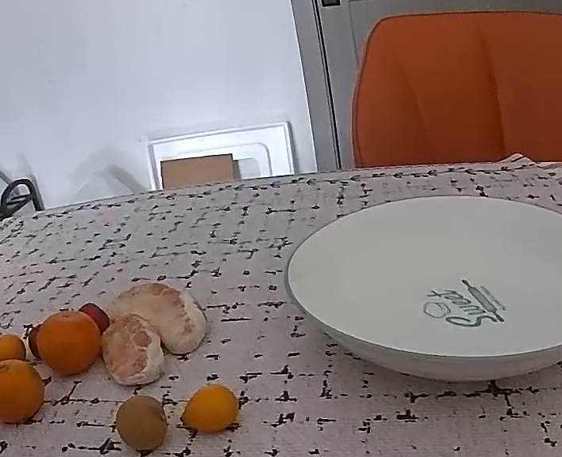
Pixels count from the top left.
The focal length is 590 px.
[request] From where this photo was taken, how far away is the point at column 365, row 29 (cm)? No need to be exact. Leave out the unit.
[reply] 171
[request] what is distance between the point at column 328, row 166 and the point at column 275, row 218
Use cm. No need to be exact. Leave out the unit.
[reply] 137
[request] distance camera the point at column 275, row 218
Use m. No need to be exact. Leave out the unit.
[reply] 0.53
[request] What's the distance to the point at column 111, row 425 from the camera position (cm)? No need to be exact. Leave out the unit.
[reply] 30
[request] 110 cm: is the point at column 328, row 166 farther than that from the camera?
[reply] Yep.
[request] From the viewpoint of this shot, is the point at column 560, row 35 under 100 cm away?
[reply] Yep.
